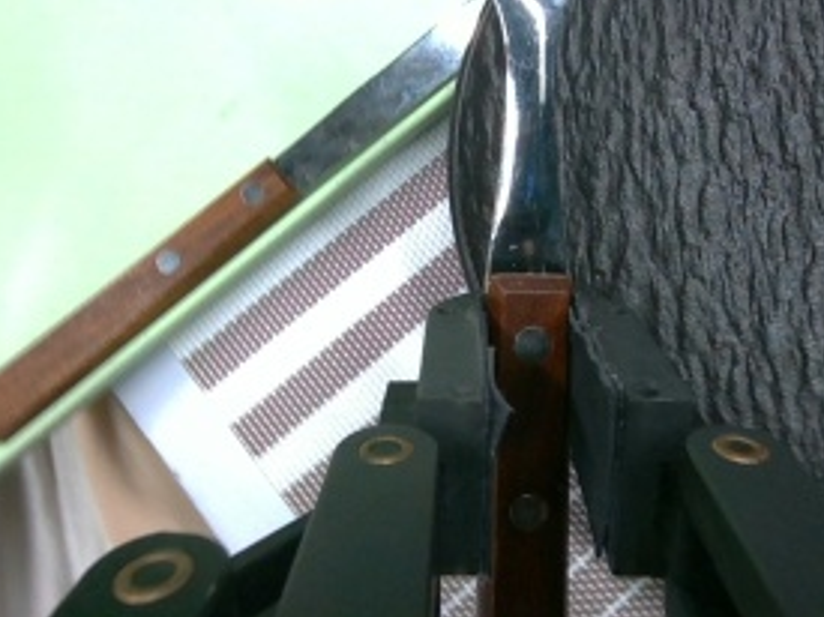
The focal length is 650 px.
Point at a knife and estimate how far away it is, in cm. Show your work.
Pixel: (70, 351)
Edges: (219, 195), (252, 237)
Size in the image = √((252 − 219)² + (237 − 195)²) = 53 px
Real size ≈ 1.4 cm
Distance = focal length × real size / size in the image = 650 × 1.4 / 53 = 17.2 cm
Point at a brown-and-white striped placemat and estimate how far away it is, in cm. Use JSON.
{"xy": [265, 384], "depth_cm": 17.1}
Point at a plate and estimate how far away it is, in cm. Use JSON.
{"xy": [73, 88], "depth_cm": 19.1}
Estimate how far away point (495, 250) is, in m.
0.106
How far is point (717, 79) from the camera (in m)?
0.172
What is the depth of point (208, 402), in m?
0.170
